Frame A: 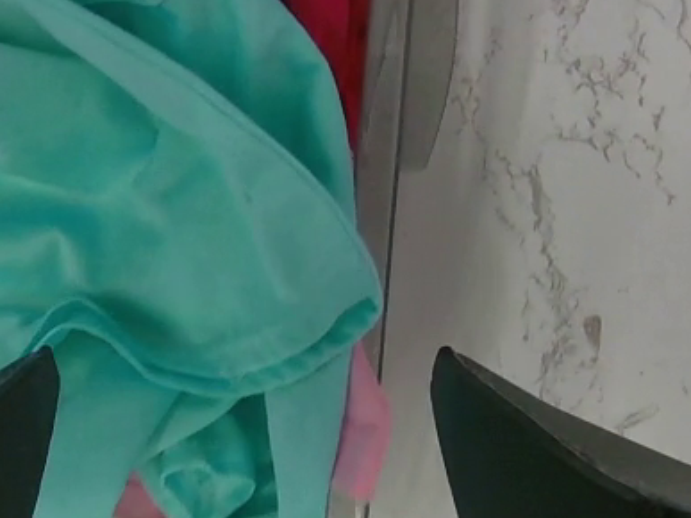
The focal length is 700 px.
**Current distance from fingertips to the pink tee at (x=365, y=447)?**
83 mm

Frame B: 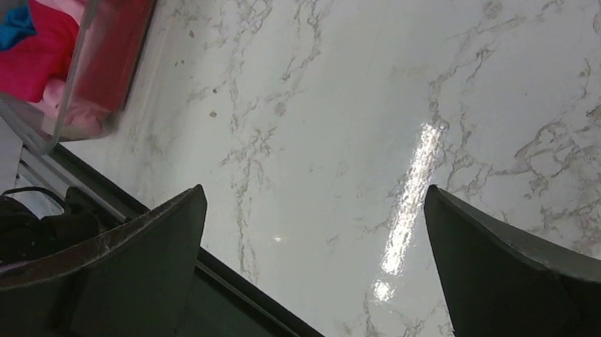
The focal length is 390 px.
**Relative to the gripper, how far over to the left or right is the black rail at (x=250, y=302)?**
63 mm left

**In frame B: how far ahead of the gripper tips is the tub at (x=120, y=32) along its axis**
322 mm

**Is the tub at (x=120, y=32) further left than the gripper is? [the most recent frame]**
Yep

